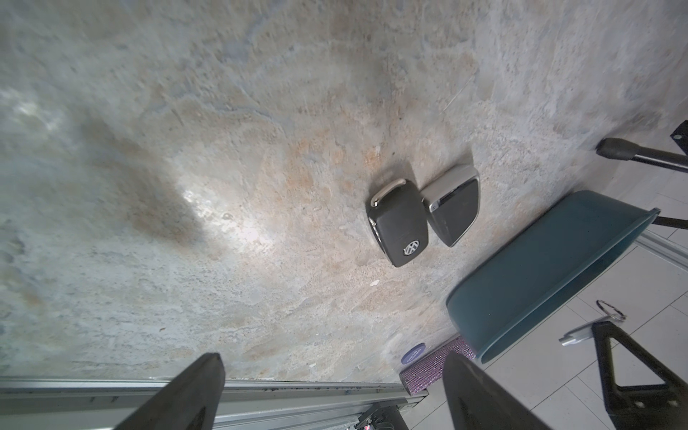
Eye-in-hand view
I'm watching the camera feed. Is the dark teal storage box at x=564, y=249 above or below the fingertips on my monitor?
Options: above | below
above

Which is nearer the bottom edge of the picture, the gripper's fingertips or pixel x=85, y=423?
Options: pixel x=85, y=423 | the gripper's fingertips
pixel x=85, y=423

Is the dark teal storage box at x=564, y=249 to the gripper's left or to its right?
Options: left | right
right

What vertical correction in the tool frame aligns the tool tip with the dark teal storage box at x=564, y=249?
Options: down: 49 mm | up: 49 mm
down: 49 mm

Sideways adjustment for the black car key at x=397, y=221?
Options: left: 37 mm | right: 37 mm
right: 37 mm

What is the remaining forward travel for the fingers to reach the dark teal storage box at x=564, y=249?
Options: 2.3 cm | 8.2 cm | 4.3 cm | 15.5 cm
15.5 cm

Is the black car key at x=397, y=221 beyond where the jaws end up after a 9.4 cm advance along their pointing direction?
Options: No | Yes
No

